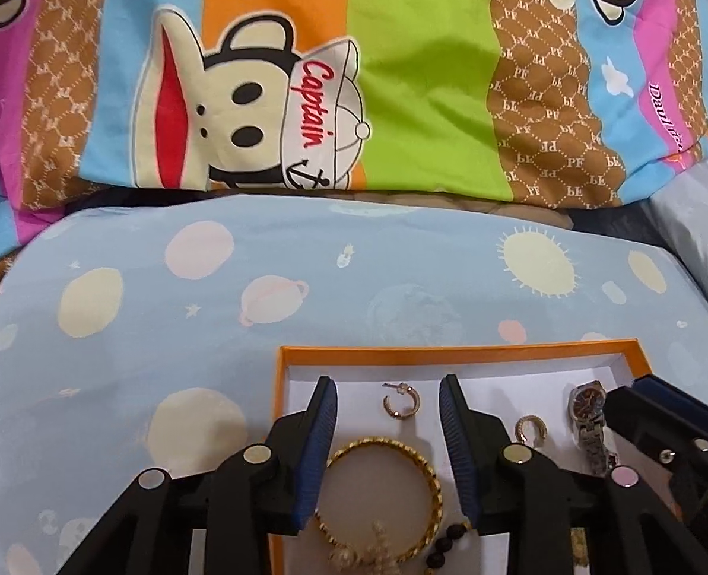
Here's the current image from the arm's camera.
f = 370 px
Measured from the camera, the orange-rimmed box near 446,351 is 162 mm away.
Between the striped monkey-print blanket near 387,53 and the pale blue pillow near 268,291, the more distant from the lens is the striped monkey-print blanket.
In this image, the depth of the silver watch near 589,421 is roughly 160 mm.
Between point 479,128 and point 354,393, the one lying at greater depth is point 479,128.
